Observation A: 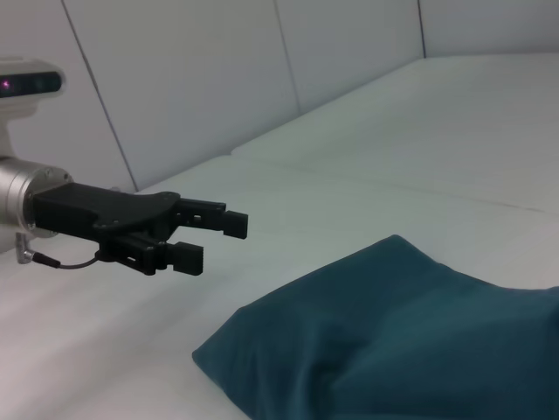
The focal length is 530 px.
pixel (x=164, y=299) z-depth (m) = 0.578
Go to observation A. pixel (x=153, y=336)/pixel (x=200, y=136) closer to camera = pixel (x=153, y=336)
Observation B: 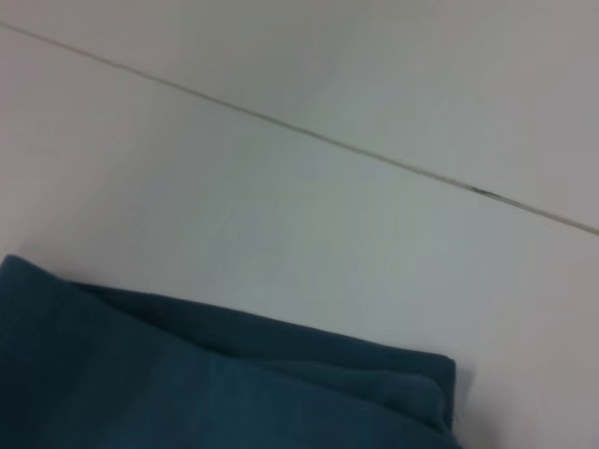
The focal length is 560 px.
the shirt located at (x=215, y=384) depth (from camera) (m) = 0.262
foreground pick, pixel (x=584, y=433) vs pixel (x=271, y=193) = pixel (x=584, y=433)
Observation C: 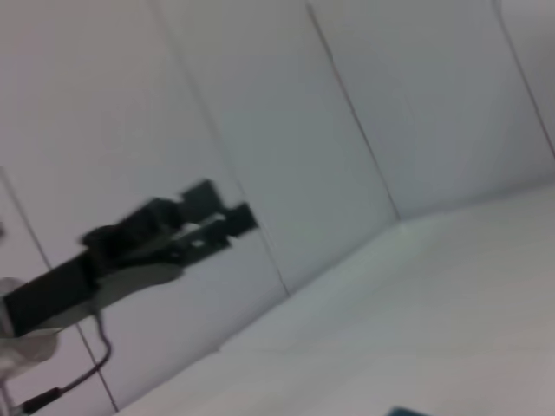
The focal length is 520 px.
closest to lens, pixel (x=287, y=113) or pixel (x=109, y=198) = pixel (x=109, y=198)
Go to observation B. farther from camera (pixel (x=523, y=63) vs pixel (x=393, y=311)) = pixel (x=523, y=63)
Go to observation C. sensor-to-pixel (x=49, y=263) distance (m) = 0.843
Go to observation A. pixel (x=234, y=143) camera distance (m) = 1.089
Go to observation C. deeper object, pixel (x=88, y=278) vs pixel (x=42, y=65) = pixel (x=42, y=65)
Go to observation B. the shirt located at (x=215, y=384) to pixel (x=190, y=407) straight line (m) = 0.015
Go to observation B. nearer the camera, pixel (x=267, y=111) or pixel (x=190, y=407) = pixel (x=190, y=407)
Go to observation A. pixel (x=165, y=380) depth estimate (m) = 0.453
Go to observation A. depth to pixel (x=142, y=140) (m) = 0.979
